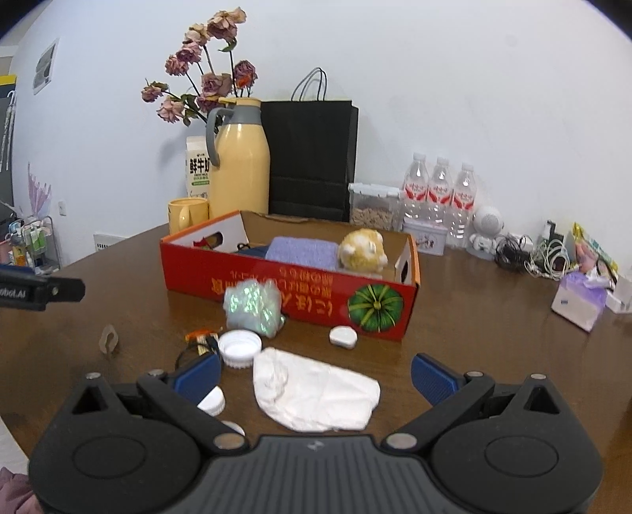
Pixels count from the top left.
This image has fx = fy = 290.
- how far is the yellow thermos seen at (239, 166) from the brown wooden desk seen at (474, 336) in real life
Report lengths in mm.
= 530
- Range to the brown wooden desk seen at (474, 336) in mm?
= 331
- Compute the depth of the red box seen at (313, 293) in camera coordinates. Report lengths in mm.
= 315
